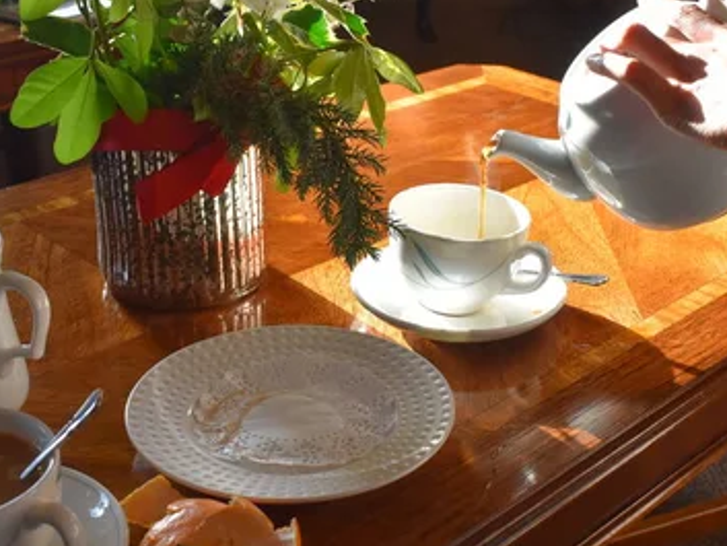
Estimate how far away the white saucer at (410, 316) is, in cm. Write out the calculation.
Edge pixels: (349, 274), (561, 308)
Physical size across the view ≈ 17.1 cm
Apparent size = sqrt((561 - 349)^2 + (308 - 274)^2) = 215 px
Focal length ≈ 1210 px
Distance = focal length * physical size / apparent size = 1210 * 17.1 / 215 = 96.2 cm
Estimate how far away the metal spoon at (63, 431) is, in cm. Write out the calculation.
Edge pixels: (102, 390), (22, 481)
Physical size across the view ≈ 6.4 cm
Apparent size = sqrt((102 - 22)^2 + (481 - 390)^2) = 121 px
Distance = focal length * physical size / apparent size = 1210 * 6.4 / 121 = 64.0 cm
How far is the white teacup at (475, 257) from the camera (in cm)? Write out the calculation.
Edge pixels: (393, 249), (547, 249)
Physical size across the view ≈ 12.1 cm
Apparent size = 547 - 393 = 154 px
Distance = focal length * physical size / apparent size = 1210 * 12.1 / 154 = 95.1 cm
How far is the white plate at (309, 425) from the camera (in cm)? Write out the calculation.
Edge pixels: (123, 413), (454, 413)
Physical size across the view ≈ 22.4 cm
Apparent size = 454 - 123 = 331 px
Distance = focal length * physical size / apparent size = 1210 * 22.4 / 331 = 81.9 cm
